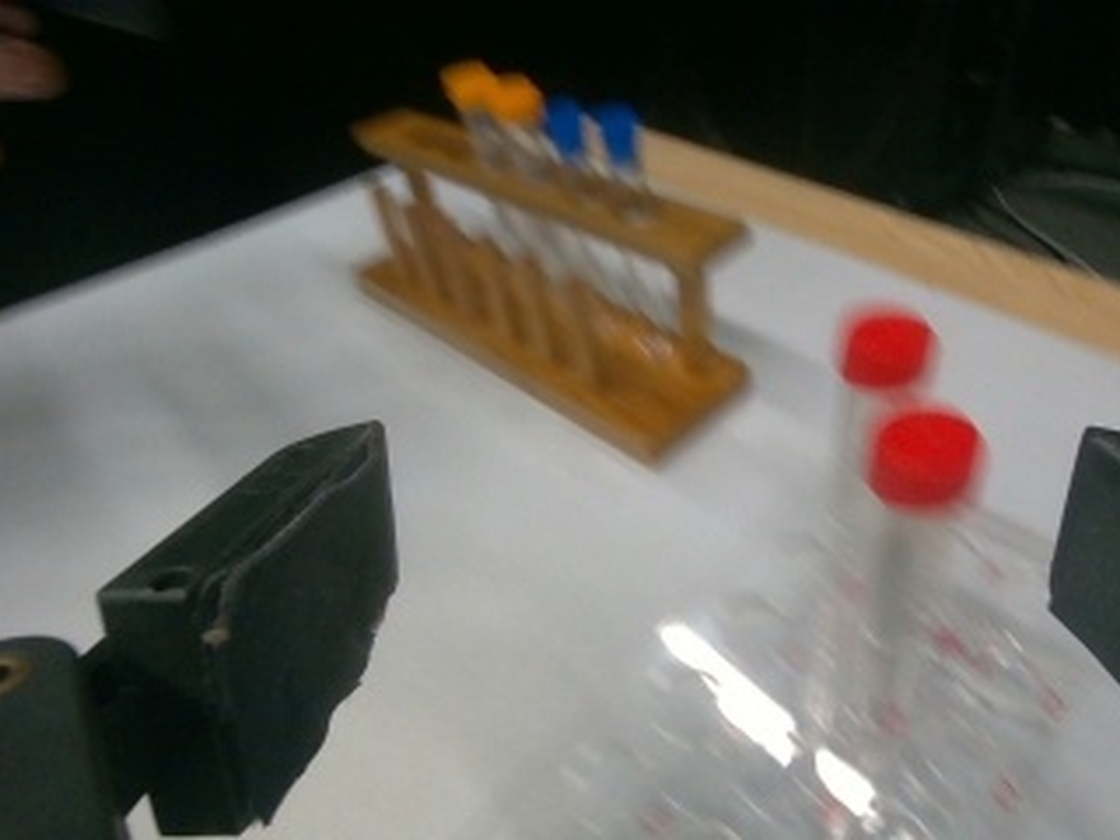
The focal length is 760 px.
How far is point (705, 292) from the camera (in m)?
0.314
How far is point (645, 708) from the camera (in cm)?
24.1
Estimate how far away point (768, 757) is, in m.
0.225
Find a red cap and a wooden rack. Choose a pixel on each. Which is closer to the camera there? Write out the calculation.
Red cap: at (929, 442), depth ≈ 14.1 cm
Wooden rack: at (635, 376), depth ≈ 34.4 cm
Compare the depths: 14.1 < 34.4
Closer: red cap
